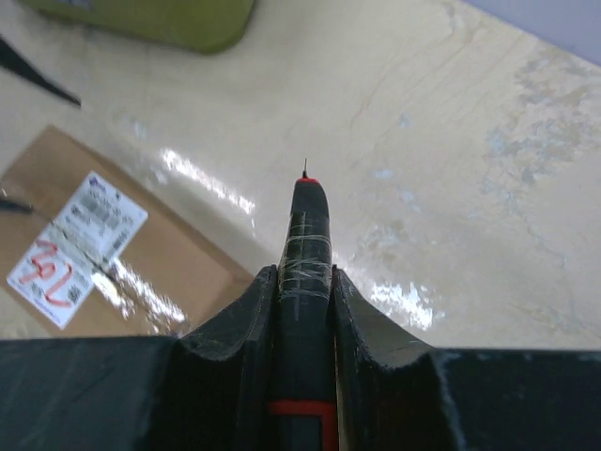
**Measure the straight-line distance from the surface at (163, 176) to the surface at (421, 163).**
about 30.9 centimeters

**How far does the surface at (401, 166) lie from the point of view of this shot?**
about 43.1 centimeters

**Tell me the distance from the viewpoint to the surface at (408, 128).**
about 43.9 centimeters

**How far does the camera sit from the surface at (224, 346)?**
about 7.5 centimeters

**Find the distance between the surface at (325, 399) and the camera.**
about 9.6 centimeters

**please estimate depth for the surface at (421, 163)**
about 43.1 centimeters

